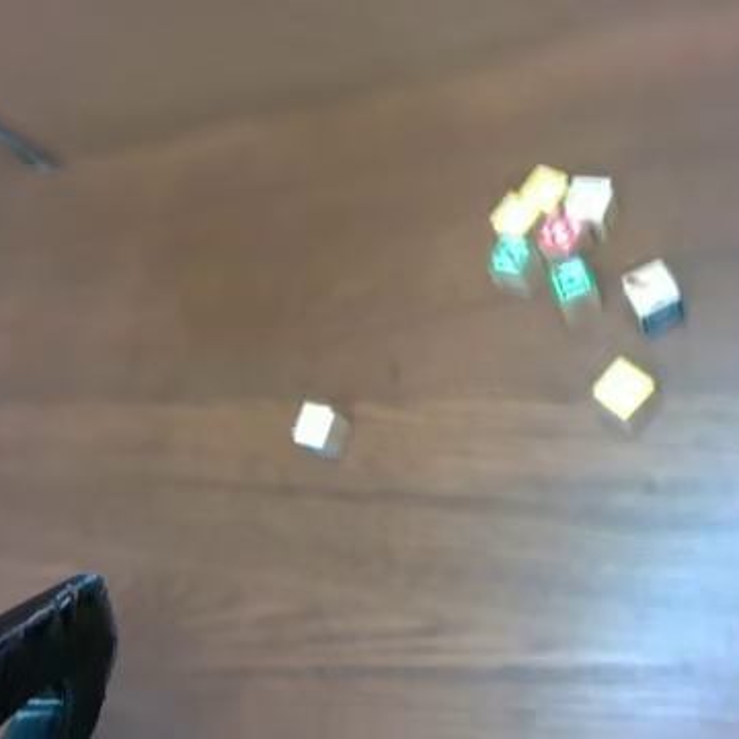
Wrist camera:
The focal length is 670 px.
- If the end effector travels 30 inches straight along where it's pointed, does it stop short of the yellow block at x=627, y=386?
- No
- For the yellow block at x=627, y=386, what's the left/right correction for the gripper in inches? Answer in a sentence.
- The TCP must translate sideways to align with the yellow block at x=627, y=386, by 4.9 inches right.
